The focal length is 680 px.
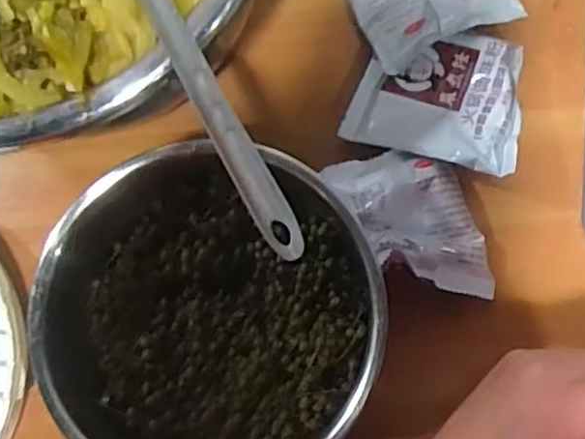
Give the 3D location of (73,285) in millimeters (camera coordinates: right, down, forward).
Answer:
(-103, 32, 331)

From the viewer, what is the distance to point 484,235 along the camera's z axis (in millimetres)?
362

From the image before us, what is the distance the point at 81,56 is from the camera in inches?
11.62

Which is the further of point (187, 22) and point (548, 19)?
point (548, 19)

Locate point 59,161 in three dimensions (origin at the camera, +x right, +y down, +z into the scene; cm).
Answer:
(-14.4, -3.5, 44.2)

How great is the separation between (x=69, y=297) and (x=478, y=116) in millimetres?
223

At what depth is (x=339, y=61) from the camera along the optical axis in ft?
1.33

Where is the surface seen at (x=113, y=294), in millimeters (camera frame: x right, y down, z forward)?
(-89, 38, 347)

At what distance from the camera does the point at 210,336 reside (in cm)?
34.0

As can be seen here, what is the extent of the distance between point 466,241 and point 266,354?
0.392 feet

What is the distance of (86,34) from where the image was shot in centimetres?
29.8

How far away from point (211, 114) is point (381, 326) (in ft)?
0.37

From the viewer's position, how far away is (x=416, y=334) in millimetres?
359

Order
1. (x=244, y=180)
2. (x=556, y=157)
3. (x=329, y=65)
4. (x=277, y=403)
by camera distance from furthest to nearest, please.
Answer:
(x=329, y=65)
(x=556, y=157)
(x=277, y=403)
(x=244, y=180)

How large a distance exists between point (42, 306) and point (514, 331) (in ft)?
0.77

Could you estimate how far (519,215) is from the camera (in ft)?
1.19

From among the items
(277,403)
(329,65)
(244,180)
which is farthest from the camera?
(329,65)

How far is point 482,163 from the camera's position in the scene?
1.125ft

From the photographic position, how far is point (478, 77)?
361mm

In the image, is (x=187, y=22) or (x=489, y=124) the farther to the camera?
(x=489, y=124)

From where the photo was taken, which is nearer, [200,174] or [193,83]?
[193,83]

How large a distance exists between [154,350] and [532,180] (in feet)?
0.72

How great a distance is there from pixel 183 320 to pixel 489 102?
0.19 m
